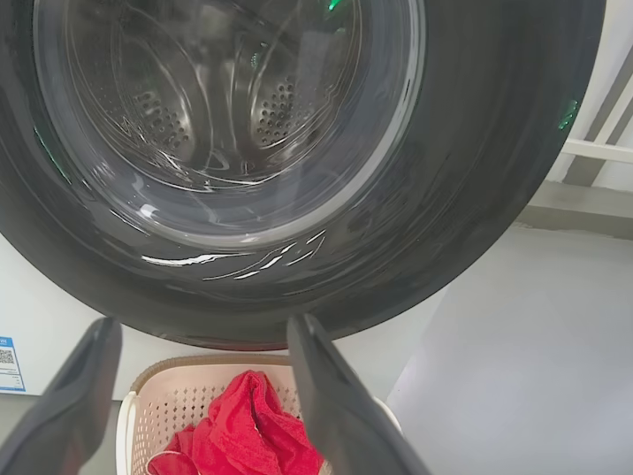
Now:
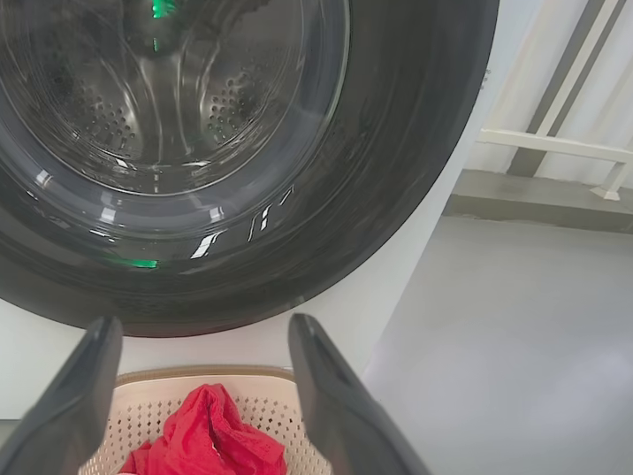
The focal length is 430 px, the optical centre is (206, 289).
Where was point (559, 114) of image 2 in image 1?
[619, 121]
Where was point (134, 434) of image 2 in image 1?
[179, 417]
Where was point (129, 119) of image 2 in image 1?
[183, 123]
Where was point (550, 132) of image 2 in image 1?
[609, 140]
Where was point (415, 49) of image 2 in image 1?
[460, 61]
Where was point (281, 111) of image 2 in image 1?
[331, 117]
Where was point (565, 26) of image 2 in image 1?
[627, 31]
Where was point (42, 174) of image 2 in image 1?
[111, 175]
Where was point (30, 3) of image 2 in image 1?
[108, 21]
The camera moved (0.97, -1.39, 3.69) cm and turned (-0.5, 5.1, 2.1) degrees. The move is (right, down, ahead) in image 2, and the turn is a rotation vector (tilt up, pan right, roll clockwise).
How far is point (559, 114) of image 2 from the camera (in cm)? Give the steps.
In image 1: (619, 121)
Lens distortion: too large to triangulate
Depth ≈ 137.3 cm
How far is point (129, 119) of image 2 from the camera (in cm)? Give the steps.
In image 1: (183, 123)
Lens distortion: small
Corrected for the turn = (183, 123) rotated by (0.5, -5.1, -2.1) degrees = (138, 119)
Shift in x = 138 − 129 = 9 px, too small to triangulate
Depth ≈ 40.3 cm
